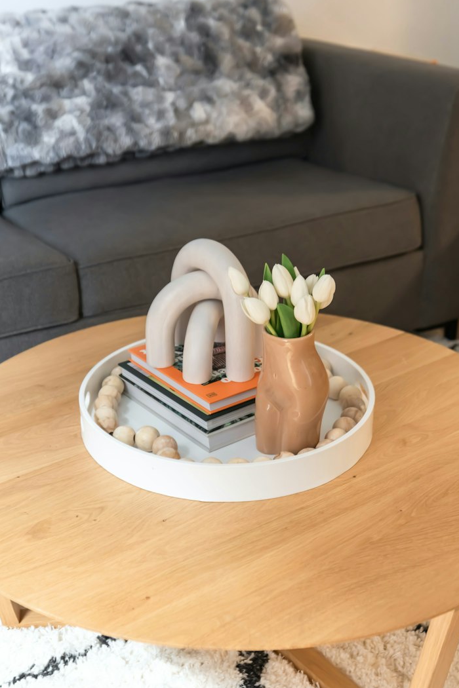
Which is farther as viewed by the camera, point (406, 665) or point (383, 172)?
point (383, 172)

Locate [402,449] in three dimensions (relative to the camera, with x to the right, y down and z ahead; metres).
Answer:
(0.25, 0.15, 1.26)

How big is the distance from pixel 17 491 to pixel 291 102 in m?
1.78

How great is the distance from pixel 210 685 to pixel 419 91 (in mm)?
1651

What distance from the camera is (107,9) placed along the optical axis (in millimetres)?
2439

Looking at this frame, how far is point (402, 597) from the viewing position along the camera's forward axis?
0.96m

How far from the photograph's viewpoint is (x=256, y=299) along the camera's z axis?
3.81ft

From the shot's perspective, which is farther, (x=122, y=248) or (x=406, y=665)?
(x=122, y=248)

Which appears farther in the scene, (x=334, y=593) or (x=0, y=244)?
(x=0, y=244)

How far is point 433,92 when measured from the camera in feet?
7.43

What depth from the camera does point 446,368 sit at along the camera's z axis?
4.87 feet

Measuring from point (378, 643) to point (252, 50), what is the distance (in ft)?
5.98

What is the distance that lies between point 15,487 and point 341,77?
1853 mm

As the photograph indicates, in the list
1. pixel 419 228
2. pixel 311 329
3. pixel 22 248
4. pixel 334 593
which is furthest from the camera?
pixel 419 228

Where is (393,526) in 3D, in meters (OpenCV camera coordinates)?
(0.21, 0.23, 1.08)

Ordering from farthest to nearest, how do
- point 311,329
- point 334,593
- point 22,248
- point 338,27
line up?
point 338,27 > point 22,248 > point 311,329 > point 334,593

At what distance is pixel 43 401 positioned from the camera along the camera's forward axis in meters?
1.38

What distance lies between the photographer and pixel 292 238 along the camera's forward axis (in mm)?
2153

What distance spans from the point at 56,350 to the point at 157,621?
74cm

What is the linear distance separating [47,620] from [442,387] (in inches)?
30.3

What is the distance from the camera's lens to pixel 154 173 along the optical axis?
251 centimetres

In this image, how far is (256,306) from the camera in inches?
45.4

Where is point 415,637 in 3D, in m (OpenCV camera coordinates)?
(0.31, 0.48, 1.40)
